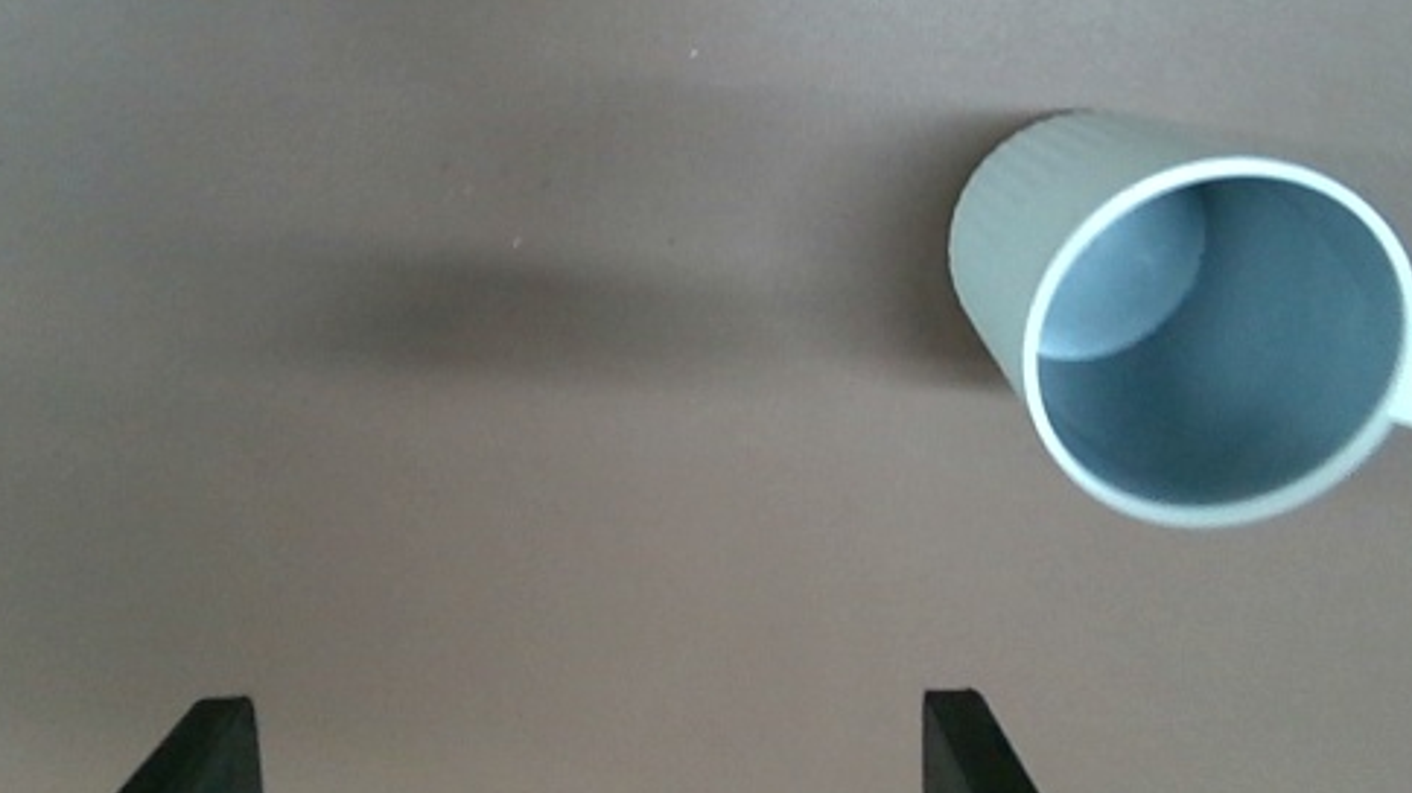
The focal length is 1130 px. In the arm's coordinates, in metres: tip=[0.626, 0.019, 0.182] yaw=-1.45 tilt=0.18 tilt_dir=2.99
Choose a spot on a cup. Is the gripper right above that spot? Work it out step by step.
Cup: pixel (1203, 327)
Spot straight below the gripper: (655, 326)
Error right in the picture ≈ 0.152 m
Error up in the picture ≈ 0.007 m
Picture right, in the arm's axes = (cos(yaw), sin(yaw)) = (cos(-1.45), sin(-1.45)) = (0.121, -0.993)
Picture up, in the arm's axes = (-sin(yaw), cos(yaw)) = (0.993, 0.121)
Move = error right × picture right + error up × picture up = 0.152 × (0.121, -0.993) + 0.007 × (0.993, 0.121) = (0.025, -0.150) m
New position = tip + move = (0.626, 0.019) + (0.025, -0.150) = (0.651, -0.131) m
Length of the move = √(0.025² + (-0.150)²) = 0.152 m
Lined up (within 0.02 m)? 0.152 ≥ 0.02, so no
